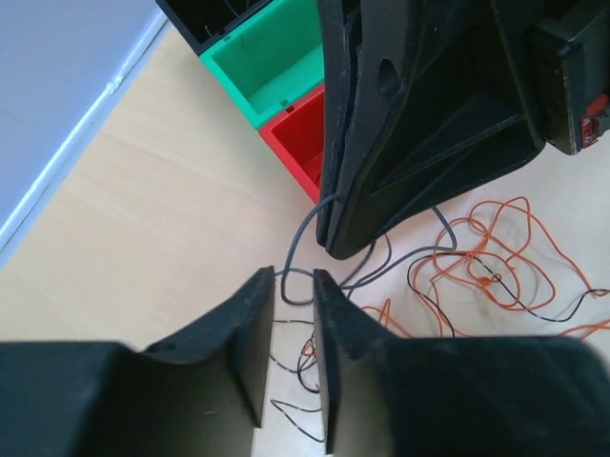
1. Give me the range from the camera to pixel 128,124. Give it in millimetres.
481 millimetres.
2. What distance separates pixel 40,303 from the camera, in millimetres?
421 millimetres.
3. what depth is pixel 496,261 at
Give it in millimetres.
321 millimetres.
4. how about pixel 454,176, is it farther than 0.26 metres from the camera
Nope.
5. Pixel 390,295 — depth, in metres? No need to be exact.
0.33 metres.
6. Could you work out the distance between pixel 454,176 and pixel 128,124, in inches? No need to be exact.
18 inches.
